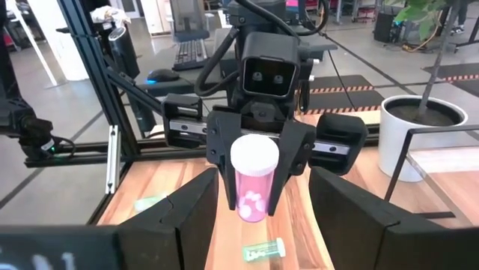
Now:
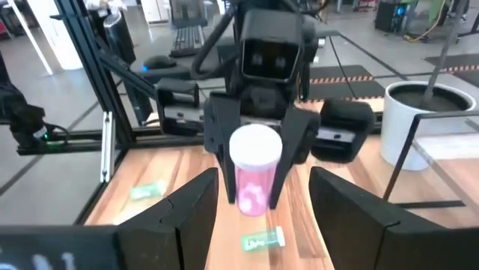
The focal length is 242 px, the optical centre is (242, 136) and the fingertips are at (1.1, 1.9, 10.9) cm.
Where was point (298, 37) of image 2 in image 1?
[294, 57]
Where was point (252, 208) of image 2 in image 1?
[252, 214]
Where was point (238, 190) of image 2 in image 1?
[238, 197]
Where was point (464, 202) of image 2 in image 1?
[454, 213]
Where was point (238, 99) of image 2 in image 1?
[239, 113]
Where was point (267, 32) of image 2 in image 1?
[266, 53]
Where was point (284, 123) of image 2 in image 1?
[282, 135]
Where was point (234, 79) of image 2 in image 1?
[236, 94]
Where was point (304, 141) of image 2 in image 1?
[302, 152]
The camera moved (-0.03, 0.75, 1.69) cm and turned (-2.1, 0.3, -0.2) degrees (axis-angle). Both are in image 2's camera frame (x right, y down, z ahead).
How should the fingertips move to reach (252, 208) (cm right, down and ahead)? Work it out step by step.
Match in image 1: (252, 214)
Lens distortion: small
Corrected for the turn = (252, 214) rotated by (2.1, -0.3, 0.2) degrees = (250, 204)
Shift in y = 204 - 208 = -4 px, too small to triangulate
Depth by eye ≈ 15.3 cm
Right of the camera = (x - centre x) * depth / focal length = (252 - 242) * 15.3 / 242 = 0.6 cm
Down from the camera = (y - centre y) * depth / focal length = (208 - 136) * 15.3 / 242 = 4.6 cm
Offset = (right, down, depth) - fingertips = (0.6, 4.6, 15.3) - (1.1, 1.9, 10.9) = (-0.5, 2.7, 4.4) cm
Would the fingertips close on that exact spot? no
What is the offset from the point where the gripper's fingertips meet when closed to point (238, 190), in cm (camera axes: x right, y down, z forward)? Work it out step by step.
Match in image 1: (238, 197)
Lens distortion: small
Corrected for the turn = (238, 197) rotated by (2.1, -0.3, 0.2) degrees = (237, 188)
Shift in y = 188 - 190 = -2 px, too small to triangulate
Depth by eye ≈ 14.6 cm
Right of the camera = (x - centre x) * depth / focal length = (238 - 242) * 14.6 / 242 = -0.2 cm
Down from the camera = (y - centre y) * depth / focal length = (190 - 136) * 14.6 / 242 = 3.3 cm
Offset = (right, down, depth) - fingertips = (-0.2, 3.3, 14.6) - (1.1, 1.9, 10.9) = (-1.3, 1.4, 3.7) cm
Would the fingertips close on that exact spot? no
